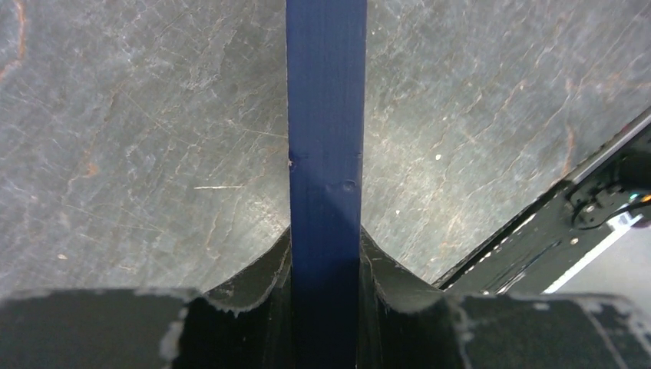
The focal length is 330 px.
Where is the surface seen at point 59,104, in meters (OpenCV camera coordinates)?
(-0.345, -0.104, 0.418)

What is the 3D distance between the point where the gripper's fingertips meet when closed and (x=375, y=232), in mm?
347

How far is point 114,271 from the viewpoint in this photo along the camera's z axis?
1.494 ft

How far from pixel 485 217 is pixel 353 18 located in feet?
1.591

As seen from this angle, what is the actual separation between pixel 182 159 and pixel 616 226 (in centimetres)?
66.5

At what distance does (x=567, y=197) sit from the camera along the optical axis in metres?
0.505

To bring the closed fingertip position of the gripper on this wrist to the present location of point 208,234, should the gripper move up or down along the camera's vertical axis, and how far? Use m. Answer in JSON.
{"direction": "down", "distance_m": 0.050}

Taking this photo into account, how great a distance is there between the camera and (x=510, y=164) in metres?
0.494

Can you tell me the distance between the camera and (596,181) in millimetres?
502

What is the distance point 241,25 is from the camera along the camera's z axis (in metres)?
0.427

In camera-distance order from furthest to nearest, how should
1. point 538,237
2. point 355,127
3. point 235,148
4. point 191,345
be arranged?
point 538,237 → point 235,148 → point 355,127 → point 191,345

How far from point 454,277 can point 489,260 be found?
0.060 metres

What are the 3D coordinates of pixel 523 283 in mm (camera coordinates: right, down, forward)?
(303, 153, 521)

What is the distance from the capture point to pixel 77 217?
0.440m

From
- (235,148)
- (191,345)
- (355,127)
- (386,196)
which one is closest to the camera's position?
(191,345)

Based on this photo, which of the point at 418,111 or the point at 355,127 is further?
the point at 418,111

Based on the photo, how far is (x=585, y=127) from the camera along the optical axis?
498mm

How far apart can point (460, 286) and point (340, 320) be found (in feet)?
1.536

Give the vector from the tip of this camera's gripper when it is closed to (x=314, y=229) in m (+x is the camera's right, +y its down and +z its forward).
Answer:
(-0.003, -0.006, -0.052)

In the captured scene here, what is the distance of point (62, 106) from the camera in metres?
0.419

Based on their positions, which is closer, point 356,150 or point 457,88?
point 356,150

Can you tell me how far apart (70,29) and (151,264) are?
0.316 meters

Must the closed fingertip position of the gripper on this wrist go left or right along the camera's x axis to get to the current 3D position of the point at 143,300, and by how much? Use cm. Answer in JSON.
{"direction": "left", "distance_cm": 1.7}

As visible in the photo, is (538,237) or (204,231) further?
(538,237)

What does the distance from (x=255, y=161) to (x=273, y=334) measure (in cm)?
40.2

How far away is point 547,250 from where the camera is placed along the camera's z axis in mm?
515

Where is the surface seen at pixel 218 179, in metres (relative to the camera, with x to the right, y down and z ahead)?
(-0.153, -0.009, 0.452)
